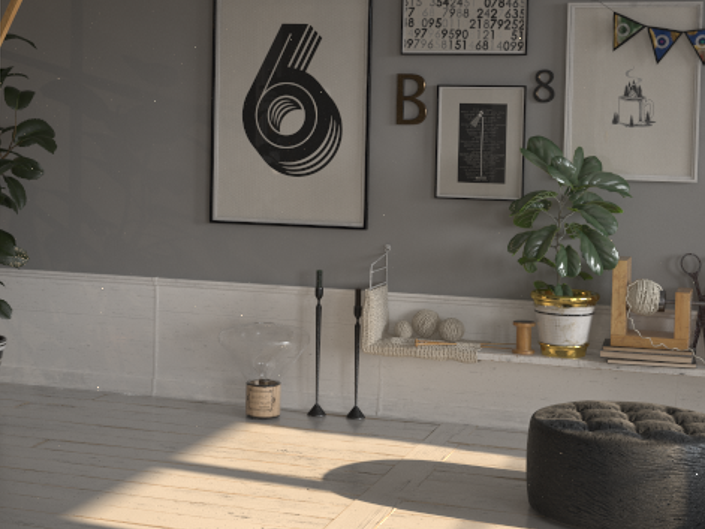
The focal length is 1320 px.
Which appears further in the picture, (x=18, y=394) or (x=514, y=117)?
(x=18, y=394)

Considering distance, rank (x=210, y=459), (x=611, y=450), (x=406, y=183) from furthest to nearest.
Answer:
1. (x=406, y=183)
2. (x=210, y=459)
3. (x=611, y=450)

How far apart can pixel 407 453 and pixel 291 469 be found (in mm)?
573

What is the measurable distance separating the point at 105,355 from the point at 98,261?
485 millimetres

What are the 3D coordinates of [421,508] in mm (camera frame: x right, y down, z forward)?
(248, 881, 4868)

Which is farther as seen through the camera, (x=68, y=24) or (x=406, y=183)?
(x=68, y=24)

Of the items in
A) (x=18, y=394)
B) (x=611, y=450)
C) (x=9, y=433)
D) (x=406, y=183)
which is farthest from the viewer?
(x=18, y=394)

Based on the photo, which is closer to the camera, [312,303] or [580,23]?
[580,23]

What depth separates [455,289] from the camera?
6.21 m

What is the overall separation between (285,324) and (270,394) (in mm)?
347

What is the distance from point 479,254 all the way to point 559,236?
467 millimetres

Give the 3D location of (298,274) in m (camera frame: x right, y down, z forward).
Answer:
(-0.26, 0.05, 6.44)

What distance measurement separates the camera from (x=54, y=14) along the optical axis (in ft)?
22.0

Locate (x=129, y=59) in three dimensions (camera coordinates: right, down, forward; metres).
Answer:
(-1.12, -1.03, 6.61)

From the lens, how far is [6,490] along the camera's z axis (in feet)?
16.2

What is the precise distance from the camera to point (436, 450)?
18.8ft

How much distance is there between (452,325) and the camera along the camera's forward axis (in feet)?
19.9

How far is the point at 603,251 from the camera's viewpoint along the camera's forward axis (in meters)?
5.69

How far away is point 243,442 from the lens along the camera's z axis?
5.77 metres

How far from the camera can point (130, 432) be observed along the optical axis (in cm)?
592

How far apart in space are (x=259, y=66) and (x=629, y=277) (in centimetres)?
202

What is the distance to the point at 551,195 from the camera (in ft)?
18.6

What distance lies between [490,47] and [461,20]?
185mm
